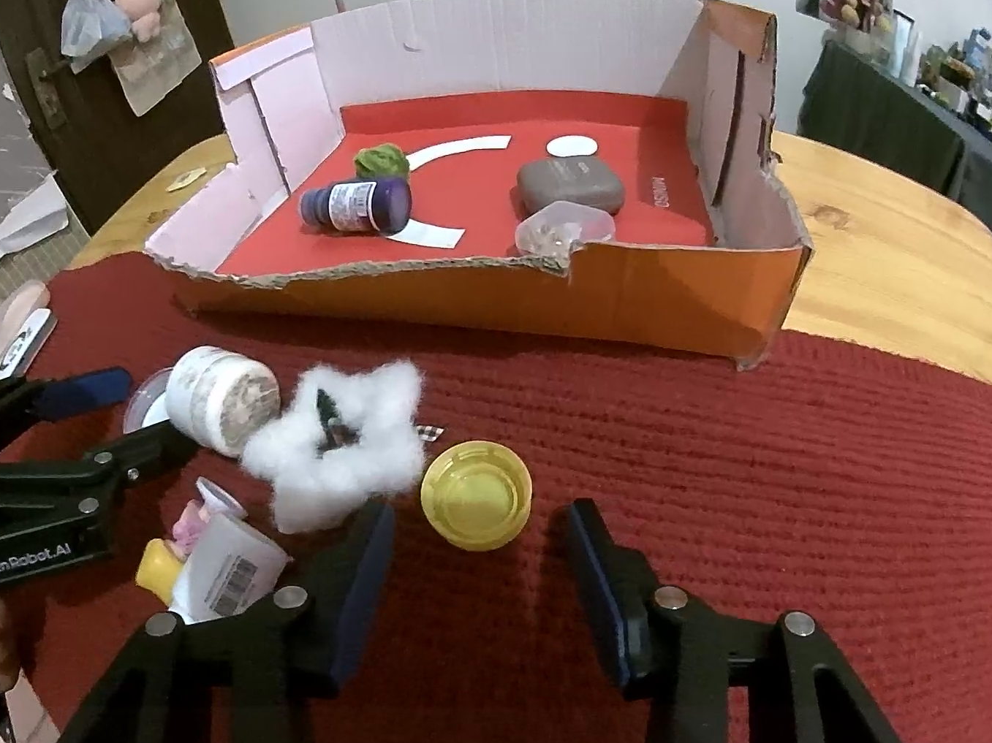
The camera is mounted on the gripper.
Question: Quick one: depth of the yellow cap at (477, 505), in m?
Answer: 0.122 metres

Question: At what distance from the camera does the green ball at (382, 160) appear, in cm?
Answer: 20.9 centimetres

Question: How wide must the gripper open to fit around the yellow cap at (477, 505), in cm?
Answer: 3.1 centimetres

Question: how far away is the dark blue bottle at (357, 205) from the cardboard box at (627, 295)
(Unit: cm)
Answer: 14.0 centimetres

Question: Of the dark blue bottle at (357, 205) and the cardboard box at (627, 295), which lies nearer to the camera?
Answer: the cardboard box

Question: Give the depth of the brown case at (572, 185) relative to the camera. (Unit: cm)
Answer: 18.7 centimetres

